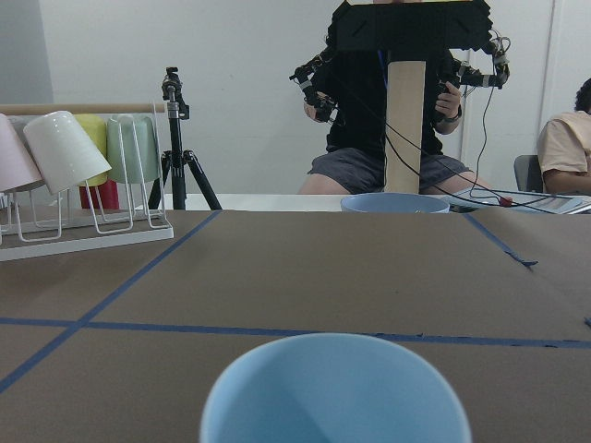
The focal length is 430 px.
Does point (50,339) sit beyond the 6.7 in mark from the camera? Yes
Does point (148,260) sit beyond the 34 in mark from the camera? No
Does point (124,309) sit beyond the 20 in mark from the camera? No
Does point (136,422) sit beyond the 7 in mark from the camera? Yes
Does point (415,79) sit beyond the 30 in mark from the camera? Yes
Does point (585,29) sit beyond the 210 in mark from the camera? No
